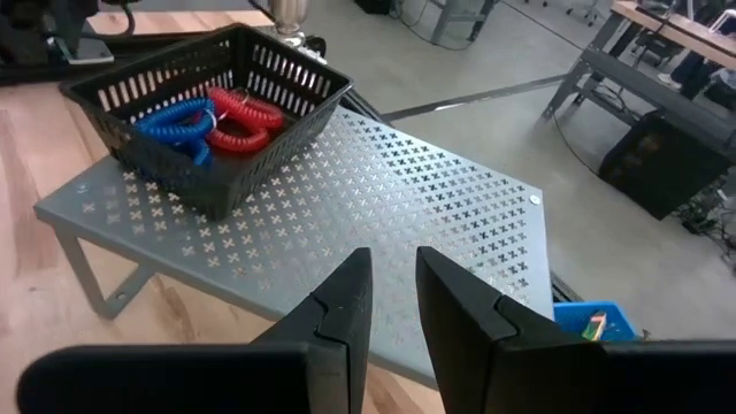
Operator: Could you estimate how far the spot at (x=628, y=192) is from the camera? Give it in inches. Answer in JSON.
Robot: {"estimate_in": 99.0}
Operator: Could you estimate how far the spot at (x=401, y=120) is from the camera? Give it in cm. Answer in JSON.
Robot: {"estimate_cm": 241.5}
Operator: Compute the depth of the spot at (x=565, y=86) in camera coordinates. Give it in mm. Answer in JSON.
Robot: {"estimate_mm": 2890}
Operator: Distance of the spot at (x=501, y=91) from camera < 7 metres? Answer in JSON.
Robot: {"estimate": true}
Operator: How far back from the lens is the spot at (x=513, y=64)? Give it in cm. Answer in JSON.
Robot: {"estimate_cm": 360.7}
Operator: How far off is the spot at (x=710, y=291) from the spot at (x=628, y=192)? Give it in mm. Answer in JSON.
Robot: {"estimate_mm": 731}
